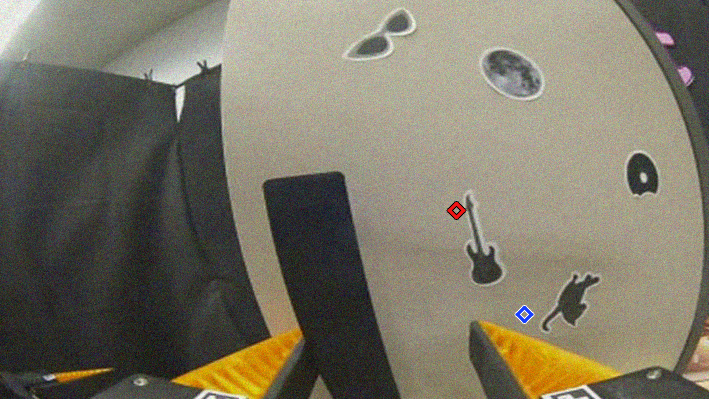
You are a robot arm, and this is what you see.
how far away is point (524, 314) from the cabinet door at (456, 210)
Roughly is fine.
The distance is about 3 inches.
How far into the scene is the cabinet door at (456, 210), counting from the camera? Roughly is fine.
It's 6 inches away.
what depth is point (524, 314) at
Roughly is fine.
About 6 inches.
